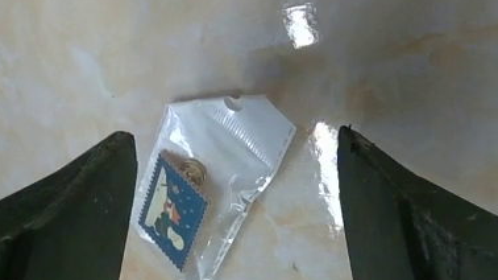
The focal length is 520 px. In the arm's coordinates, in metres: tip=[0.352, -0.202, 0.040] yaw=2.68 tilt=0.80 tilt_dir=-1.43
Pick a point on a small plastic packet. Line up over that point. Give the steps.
Small plastic packet: at (219, 149)
Going straight down, the gripper lands at: (272, 120)
Offset right in the image ≈ -0.021 m
Offset up in the image ≈ -0.015 m
Image right, in the arm's axes = (cos(yaw), sin(yaw)) = (cos(2.68), sin(2.68)) = (-0.895, 0.445)
Image up, in the arm's axes = (-sin(yaw), cos(yaw)) = (-0.445, -0.895)
Move = offset right × image right + offset up × image up = -0.021 × (-0.895, 0.445) + (-0.015) × (-0.445, -0.895) = (0.025, 0.004) m
Target = tip + move = (0.352, -0.202) + (0.025, 0.004) = (0.377, -0.198) m
Distance to move = √(0.025² + 0.004²) = 0.025 m
Already lined up (within 0.02 m)? 0.025 ≥ 0.02, so no
